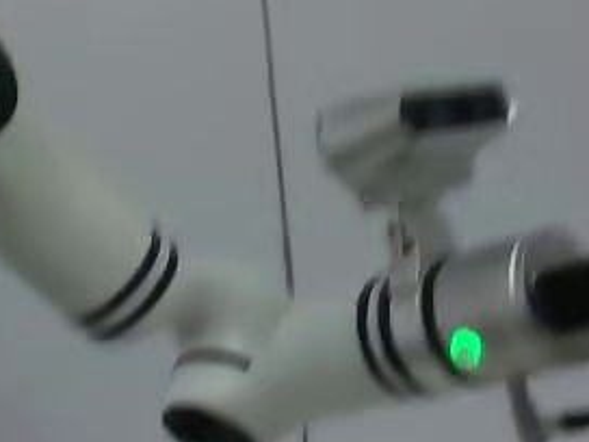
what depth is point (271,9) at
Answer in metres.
Somewhere near 0.917 m.
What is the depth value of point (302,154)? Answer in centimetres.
Maybe 92.4 cm.
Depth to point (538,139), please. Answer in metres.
0.946 m or so.
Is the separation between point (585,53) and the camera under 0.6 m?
No
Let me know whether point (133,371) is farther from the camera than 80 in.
No
